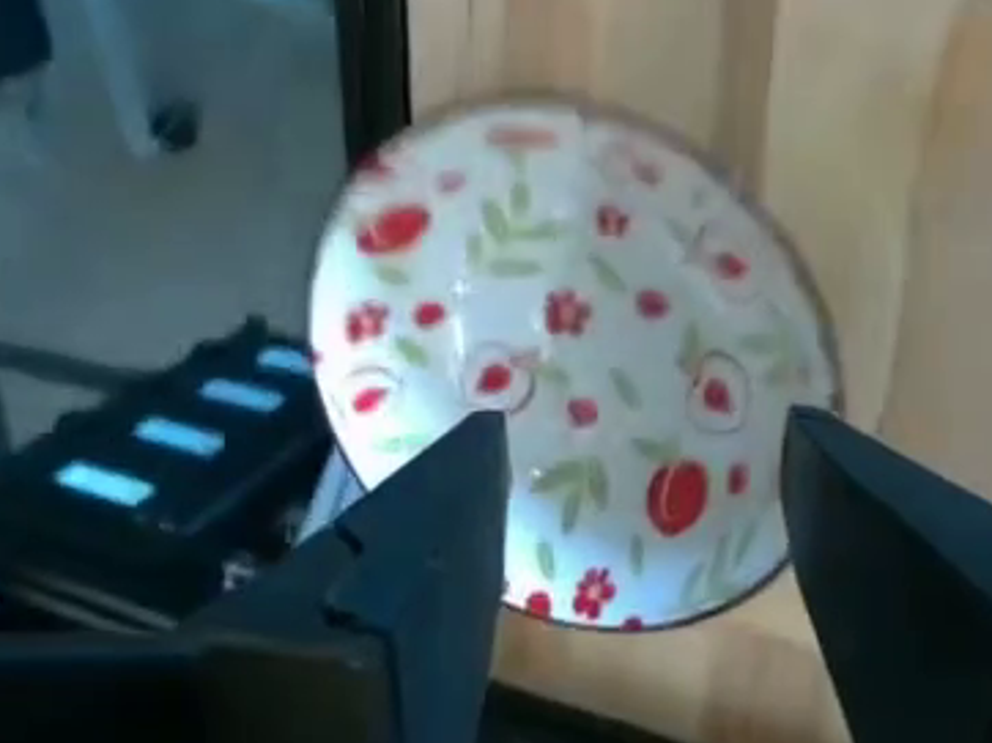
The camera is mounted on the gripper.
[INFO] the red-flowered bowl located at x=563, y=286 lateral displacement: 1.2cm left
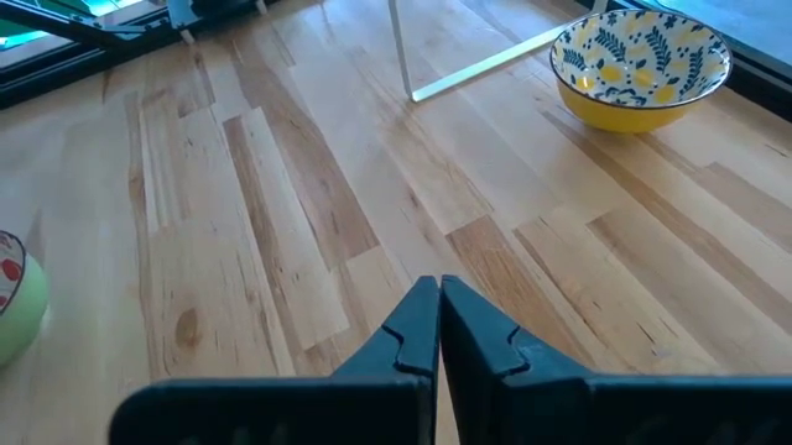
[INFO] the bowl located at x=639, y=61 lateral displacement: 18.7cm right
